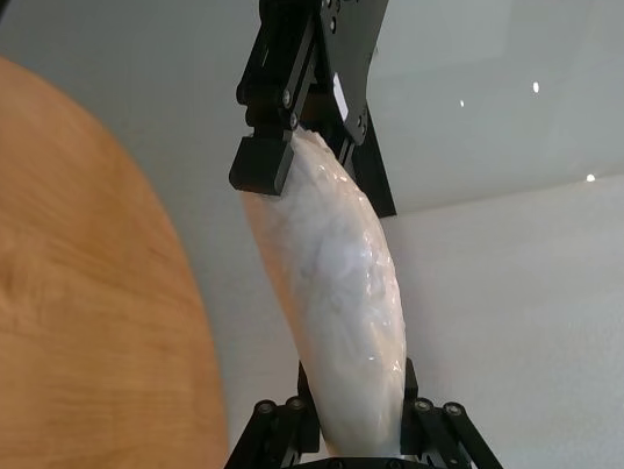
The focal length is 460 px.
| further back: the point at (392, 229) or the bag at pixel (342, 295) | point at (392, 229) |
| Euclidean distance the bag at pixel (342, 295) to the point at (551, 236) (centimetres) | 64 |
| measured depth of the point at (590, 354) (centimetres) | 58 |
